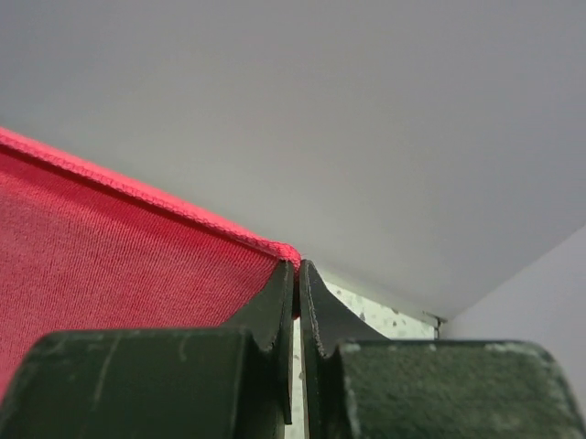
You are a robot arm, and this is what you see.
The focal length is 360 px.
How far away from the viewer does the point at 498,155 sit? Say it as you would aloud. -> Fifty-three centimetres.
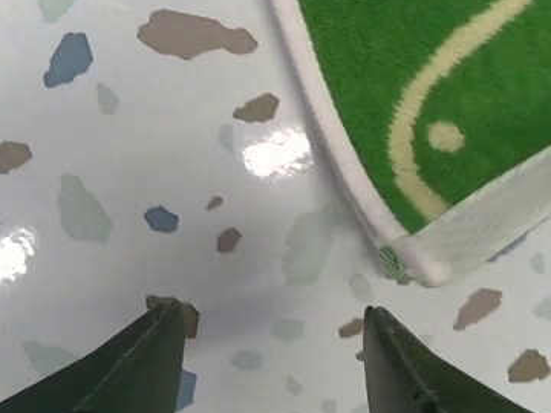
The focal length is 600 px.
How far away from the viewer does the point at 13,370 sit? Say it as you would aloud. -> Seventeen centimetres.
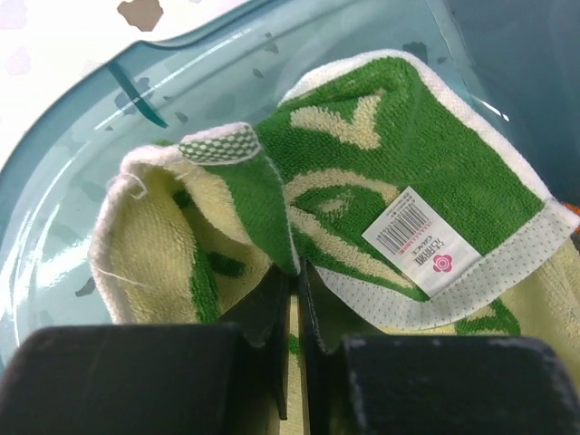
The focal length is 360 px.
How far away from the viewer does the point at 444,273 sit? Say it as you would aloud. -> Sixteen centimetres.
